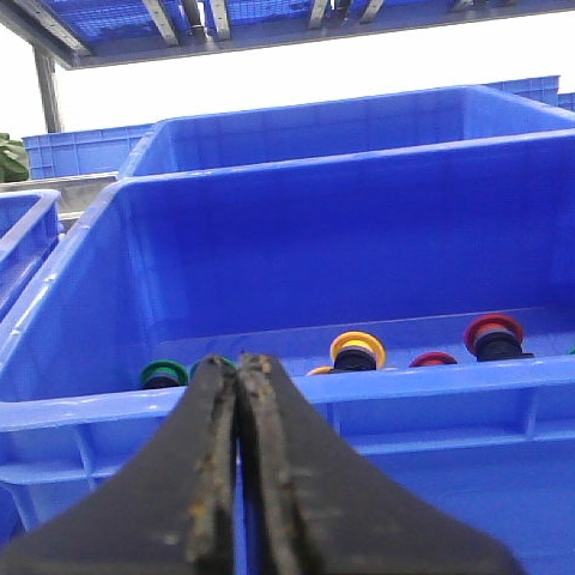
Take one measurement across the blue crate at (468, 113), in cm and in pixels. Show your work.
Physical size ~ 43.0 cm
Edge pixels: (131, 150), (542, 104)
Size in pixels = sqrt((542 - 131)**2 + (150 - 104)**2) = 414 px
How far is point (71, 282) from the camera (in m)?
0.34
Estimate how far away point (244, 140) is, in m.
0.81
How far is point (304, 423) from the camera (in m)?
0.09
